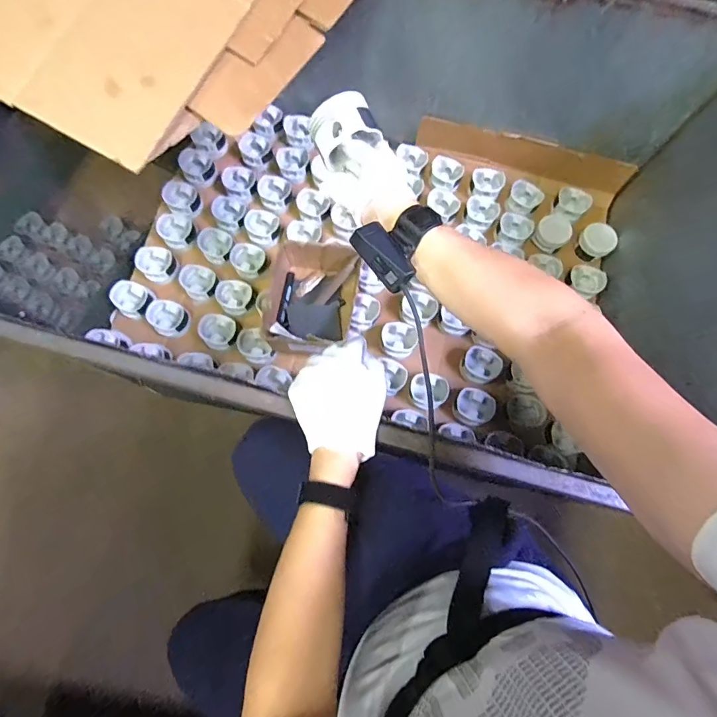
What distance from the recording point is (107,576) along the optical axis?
109.2 centimetres

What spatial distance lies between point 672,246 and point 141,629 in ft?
4.90

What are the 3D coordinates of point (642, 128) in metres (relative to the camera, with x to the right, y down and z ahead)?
(0.570, -0.461, 0.822)

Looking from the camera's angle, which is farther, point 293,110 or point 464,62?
point 293,110

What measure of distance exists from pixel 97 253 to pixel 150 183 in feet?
0.84

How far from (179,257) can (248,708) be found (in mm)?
845

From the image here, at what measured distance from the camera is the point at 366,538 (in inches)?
19.14

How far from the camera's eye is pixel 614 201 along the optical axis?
95.7cm

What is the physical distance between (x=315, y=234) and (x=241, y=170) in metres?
0.23

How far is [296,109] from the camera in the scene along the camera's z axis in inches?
38.73

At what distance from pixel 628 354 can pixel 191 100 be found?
650 mm

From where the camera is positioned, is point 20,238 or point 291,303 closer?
point 291,303

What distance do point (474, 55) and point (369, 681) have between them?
998 mm

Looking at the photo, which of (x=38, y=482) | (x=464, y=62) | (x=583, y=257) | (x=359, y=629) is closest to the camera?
(x=359, y=629)

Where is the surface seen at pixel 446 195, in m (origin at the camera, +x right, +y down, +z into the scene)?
(0.203, -0.377, 0.944)

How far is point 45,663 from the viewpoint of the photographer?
3.130 ft

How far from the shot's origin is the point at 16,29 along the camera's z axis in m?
0.55

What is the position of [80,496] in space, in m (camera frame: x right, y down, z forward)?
(-0.759, 0.376, 1.118)

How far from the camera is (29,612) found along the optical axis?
998 mm

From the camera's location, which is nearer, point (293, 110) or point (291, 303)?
point (291, 303)

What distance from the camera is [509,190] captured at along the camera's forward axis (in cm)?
95.7

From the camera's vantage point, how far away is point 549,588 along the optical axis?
1.452 feet

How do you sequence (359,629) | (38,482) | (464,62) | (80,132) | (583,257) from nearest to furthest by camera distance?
1. (359,629)
2. (80,132)
3. (464,62)
4. (583,257)
5. (38,482)
